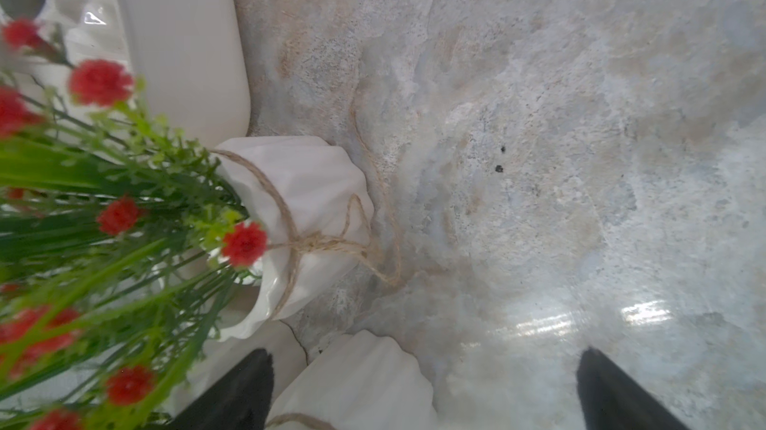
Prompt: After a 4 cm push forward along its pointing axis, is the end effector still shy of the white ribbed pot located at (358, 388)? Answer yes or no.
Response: yes

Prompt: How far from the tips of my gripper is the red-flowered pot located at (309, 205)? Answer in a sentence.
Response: The distance separating the red-flowered pot located at (309, 205) from the fingertips is 97 mm.

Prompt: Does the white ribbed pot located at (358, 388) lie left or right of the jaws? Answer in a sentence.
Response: Horizontally, the white ribbed pot located at (358, 388) is offset from the gripper to the left.

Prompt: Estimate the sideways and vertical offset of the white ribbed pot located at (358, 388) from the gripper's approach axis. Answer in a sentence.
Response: To line the gripper up with the white ribbed pot located at (358, 388) in its own frame, it should move 43 mm left and 95 mm down.

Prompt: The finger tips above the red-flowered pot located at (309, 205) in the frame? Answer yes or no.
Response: No.

